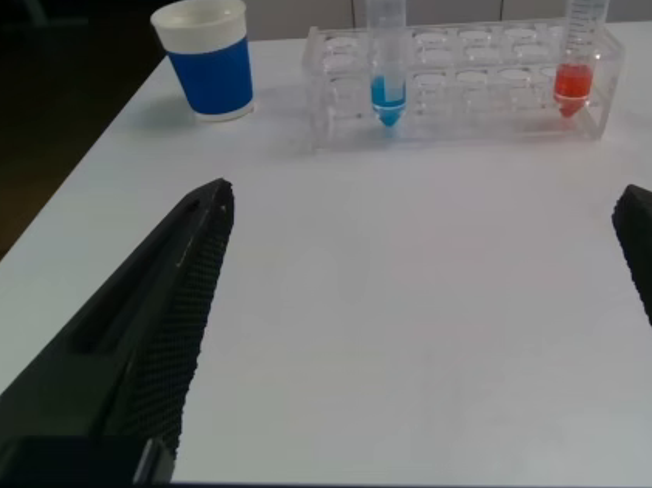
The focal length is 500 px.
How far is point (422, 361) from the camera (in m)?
0.259
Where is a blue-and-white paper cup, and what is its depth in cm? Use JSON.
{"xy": [202, 27], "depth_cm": 39.5}
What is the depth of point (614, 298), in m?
0.282
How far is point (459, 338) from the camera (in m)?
0.269
